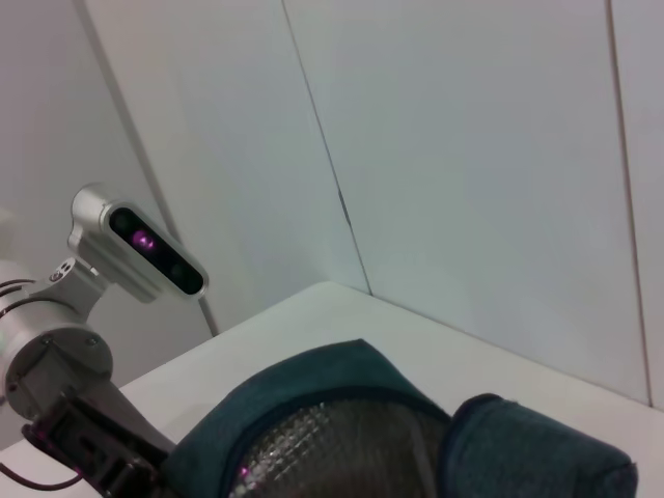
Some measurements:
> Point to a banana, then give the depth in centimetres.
I can't find the banana in this picture.
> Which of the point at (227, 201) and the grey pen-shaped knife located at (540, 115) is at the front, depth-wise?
This image doesn't seem to have a grey pen-shaped knife in it.
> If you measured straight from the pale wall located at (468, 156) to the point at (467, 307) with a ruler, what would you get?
That's roughly 17.0 cm.
